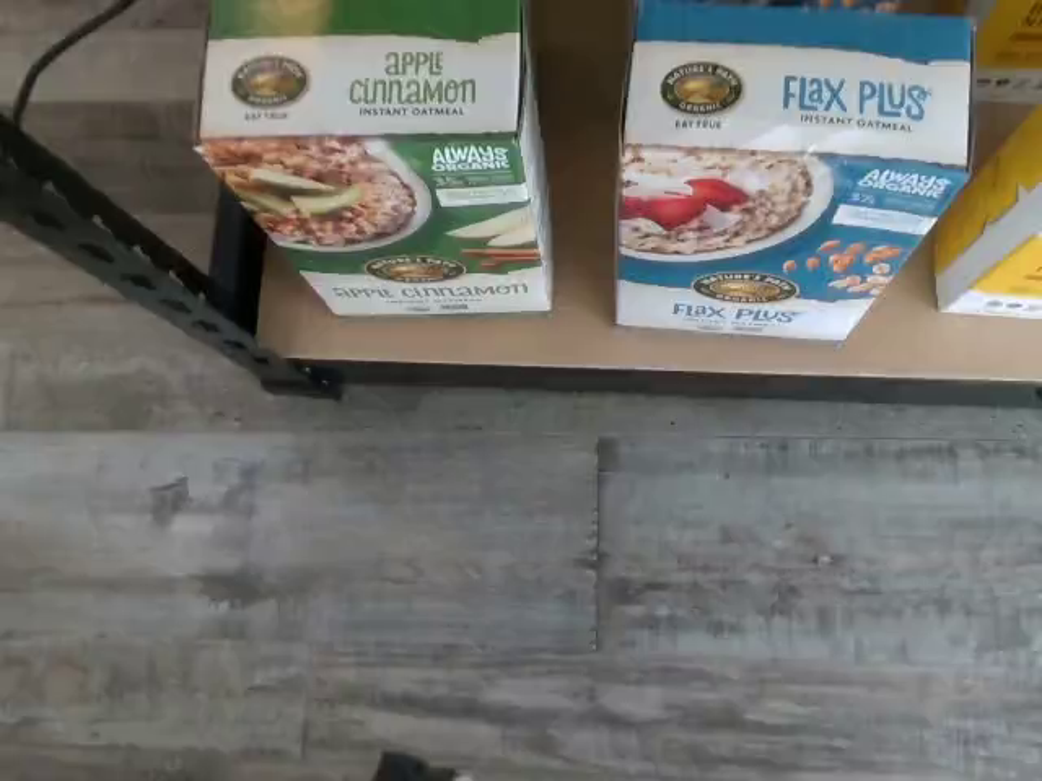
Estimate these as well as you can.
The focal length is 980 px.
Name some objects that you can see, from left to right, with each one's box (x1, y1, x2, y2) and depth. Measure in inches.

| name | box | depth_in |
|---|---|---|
| green oatmeal box | [199, 0, 552, 316] | 14.6 |
| blue oatmeal box | [617, 0, 972, 342] | 14.3 |
| yellow cereal box | [935, 107, 1042, 319] | 18.5 |

